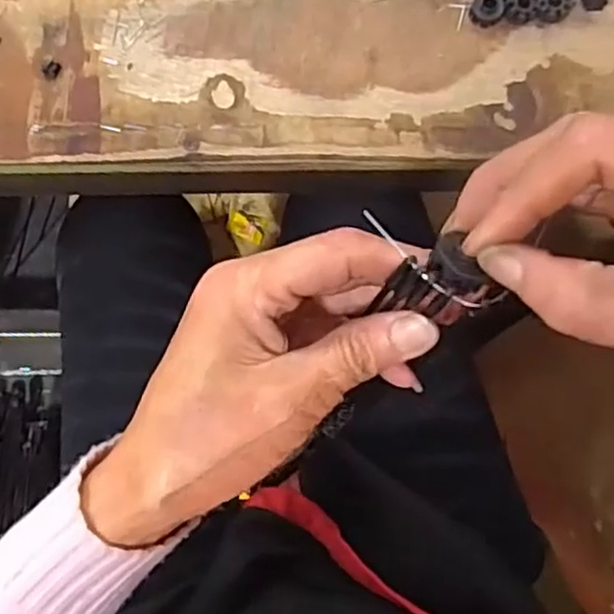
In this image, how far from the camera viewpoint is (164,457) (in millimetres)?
236

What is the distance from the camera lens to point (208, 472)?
0.234 m

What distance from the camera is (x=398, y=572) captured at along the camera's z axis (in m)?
0.473

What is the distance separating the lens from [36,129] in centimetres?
39.9

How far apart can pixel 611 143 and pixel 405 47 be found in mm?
261

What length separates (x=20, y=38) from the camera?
410 millimetres

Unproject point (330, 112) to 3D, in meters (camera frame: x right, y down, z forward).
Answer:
(0.012, -0.115, 0.415)

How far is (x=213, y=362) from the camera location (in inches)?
9.36

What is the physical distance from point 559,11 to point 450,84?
0.252ft

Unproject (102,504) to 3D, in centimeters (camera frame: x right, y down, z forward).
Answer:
(-7.3, 7.0, 24.6)

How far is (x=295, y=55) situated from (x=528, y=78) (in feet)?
0.453

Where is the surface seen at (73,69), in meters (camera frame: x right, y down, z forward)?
(-0.141, -0.142, 0.409)

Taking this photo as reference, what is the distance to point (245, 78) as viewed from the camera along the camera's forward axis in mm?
416

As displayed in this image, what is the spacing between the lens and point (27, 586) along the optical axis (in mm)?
256

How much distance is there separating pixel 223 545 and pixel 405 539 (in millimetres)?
118

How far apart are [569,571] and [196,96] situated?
58.1 cm

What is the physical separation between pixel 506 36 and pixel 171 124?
208 millimetres

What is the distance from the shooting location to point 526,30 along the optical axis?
435 mm
